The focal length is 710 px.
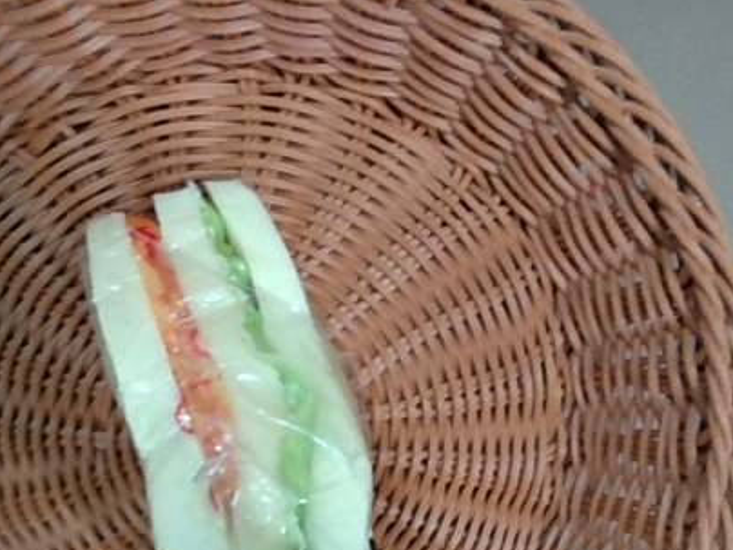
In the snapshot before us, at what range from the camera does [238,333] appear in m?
0.162

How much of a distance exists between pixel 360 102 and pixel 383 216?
0.035 meters

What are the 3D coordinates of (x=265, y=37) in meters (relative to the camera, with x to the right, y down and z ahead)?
(-0.029, -0.067, 0.207)

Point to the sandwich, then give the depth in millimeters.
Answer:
(238, 474), 138 millimeters

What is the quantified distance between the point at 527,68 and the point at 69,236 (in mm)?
141

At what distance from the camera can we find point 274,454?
0.466ft

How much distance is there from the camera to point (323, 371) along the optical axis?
161 mm

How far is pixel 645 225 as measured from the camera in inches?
7.68

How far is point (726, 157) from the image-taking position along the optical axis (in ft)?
0.799

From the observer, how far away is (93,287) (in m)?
0.172

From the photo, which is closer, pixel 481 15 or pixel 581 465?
pixel 481 15

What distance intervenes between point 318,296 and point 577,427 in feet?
0.314

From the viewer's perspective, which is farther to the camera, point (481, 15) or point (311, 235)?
point (311, 235)

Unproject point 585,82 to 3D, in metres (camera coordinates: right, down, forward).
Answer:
(0.055, -0.048, 0.183)

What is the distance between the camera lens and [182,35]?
204 millimetres

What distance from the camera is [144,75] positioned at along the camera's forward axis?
0.693 feet

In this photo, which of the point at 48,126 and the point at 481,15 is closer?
the point at 481,15

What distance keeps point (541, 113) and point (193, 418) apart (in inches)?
4.88
